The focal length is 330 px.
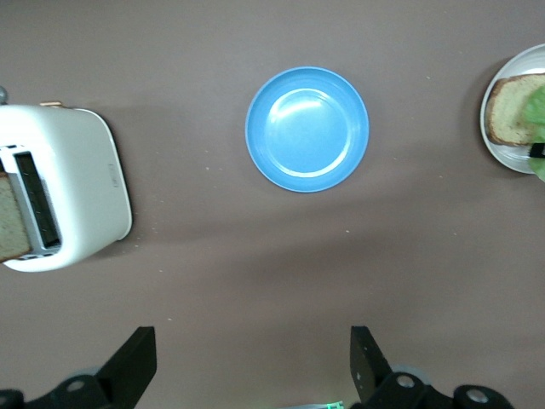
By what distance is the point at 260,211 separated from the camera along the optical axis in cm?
59.0

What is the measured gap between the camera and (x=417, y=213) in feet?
1.908

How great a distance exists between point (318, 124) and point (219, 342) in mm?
455

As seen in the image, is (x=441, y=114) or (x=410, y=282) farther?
(x=410, y=282)

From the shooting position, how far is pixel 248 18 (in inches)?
20.58

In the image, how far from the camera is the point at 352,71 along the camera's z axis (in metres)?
0.535

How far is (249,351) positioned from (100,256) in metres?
0.340

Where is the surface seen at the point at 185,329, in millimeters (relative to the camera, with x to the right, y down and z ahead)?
(-177, 238, 645)

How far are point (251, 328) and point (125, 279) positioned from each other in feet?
0.849

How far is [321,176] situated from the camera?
1.849 ft

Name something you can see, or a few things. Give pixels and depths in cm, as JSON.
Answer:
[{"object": "glossy blue plate", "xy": [308, 129], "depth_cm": 55.0}]

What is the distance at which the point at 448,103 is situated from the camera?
0.541 meters

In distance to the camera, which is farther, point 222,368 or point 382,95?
point 222,368

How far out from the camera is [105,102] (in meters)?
0.557

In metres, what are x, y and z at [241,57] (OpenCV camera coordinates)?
(-0.055, -0.246, 0.536)

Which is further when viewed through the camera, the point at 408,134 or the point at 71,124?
the point at 408,134

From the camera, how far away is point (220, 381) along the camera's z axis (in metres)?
0.668

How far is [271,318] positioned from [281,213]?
0.682ft
